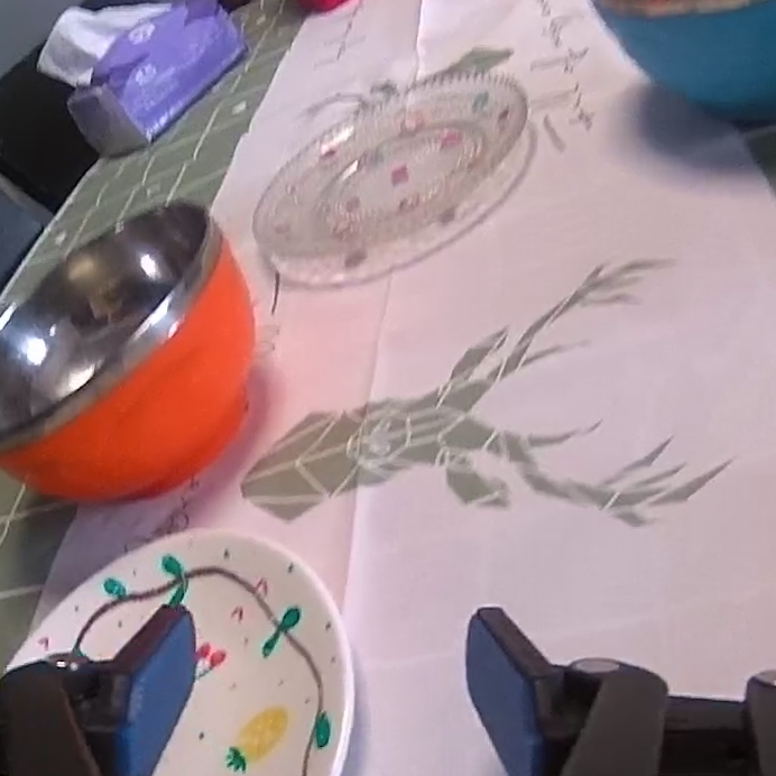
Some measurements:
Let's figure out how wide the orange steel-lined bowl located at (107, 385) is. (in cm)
From the image, the width of the orange steel-lined bowl located at (107, 385) is estimated at 10.8 centimetres.
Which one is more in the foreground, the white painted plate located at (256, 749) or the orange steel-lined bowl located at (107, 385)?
Of the white painted plate located at (256, 749) and the orange steel-lined bowl located at (107, 385), nearest the camera position is the white painted plate.
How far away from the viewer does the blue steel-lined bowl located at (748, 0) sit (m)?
The blue steel-lined bowl located at (748, 0) is at a depth of 0.229 metres.
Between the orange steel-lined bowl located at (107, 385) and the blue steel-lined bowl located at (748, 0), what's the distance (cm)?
The straight-line distance between the orange steel-lined bowl located at (107, 385) and the blue steel-lined bowl located at (748, 0) is 24.7 centimetres.
